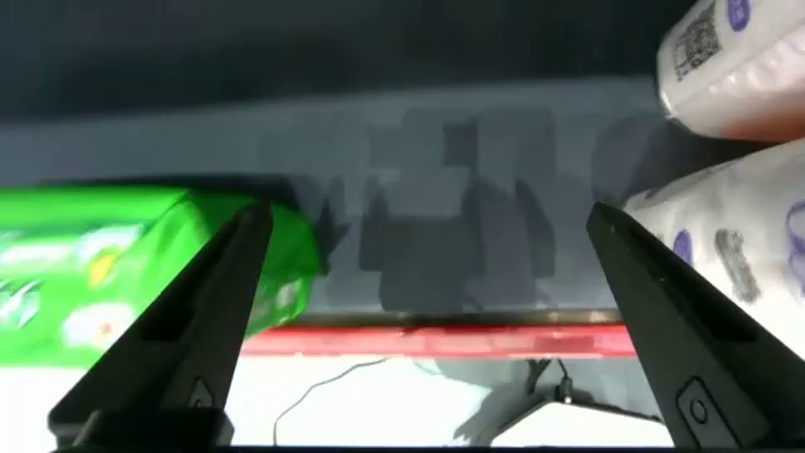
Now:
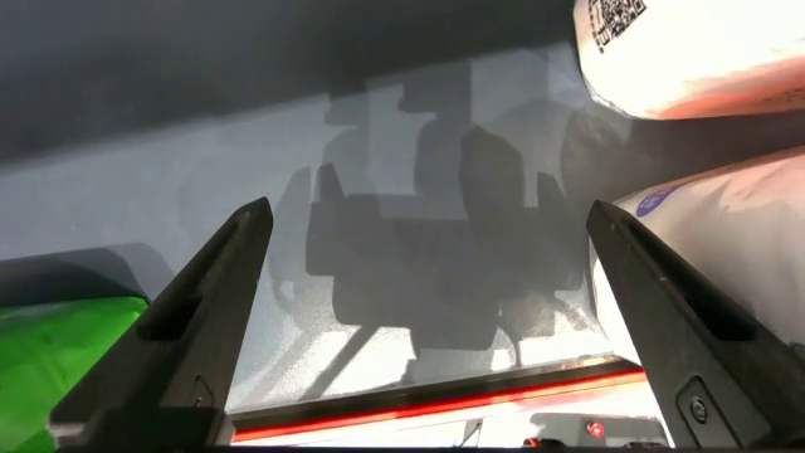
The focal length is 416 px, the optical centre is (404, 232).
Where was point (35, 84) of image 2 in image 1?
[246, 51]
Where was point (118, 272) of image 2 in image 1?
[285, 192]
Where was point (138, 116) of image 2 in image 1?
[318, 82]
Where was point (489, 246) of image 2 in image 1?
[573, 213]
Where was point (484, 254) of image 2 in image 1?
[568, 219]
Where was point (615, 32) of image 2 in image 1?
[694, 65]
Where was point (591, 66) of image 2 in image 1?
[669, 91]
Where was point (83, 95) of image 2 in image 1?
[279, 62]
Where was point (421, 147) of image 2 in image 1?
[530, 134]
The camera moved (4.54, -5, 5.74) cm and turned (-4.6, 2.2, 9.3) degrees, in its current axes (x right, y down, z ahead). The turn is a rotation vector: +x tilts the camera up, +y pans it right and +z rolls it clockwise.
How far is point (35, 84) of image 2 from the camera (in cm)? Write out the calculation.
Match in image 1: (246, 51)
Lens distortion: small
Without the rotation = (246, 51) rotated by (4.6, -2.2, -9.3) degrees = (190, 38)
Disparity in x = 190 - 35 = 155 px
Pixels from centre = 190 - 404 = -214 px
Depth = (focal length × move right - pixels from centre × move ahead) / disparity = (416 × 4.54 - (-214) × 5.74) / 155 = (1888.64 - (-1228.36)) / 155 = 3117 / 155 = 20.1 cm
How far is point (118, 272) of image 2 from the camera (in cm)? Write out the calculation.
Match in image 1: (285, 192)
Lens distortion: small
Without the rotation = (285, 192) rotated by (4.6, -2.2, -9.3) degrees = (259, 179)
Disparity in x = 259 - 118 = 141 px
Pixels from centre = 259 - 404 = -145 px
Depth = (focal length × move right - pixels from centre × move ahead) / disparity = (416 × 4.54 - (-145) × 5.74) / 141 = (1888.64 - (-832.3)) / 141 = 2720.94 / 141 = 19.3 cm
